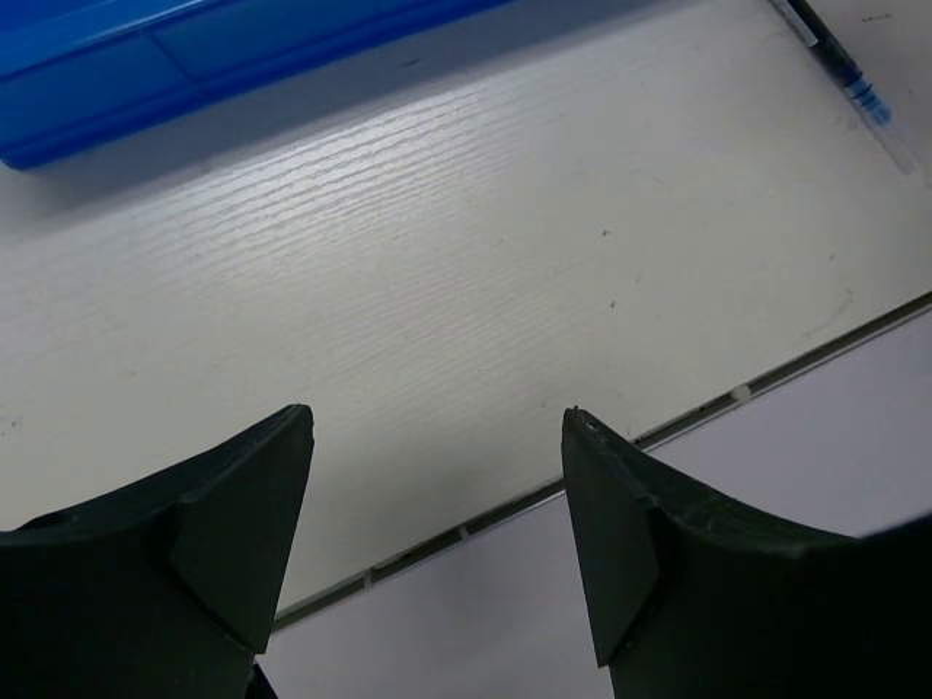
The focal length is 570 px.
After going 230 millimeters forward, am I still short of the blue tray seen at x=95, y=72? no
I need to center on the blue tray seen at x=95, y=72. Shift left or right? The answer is left.
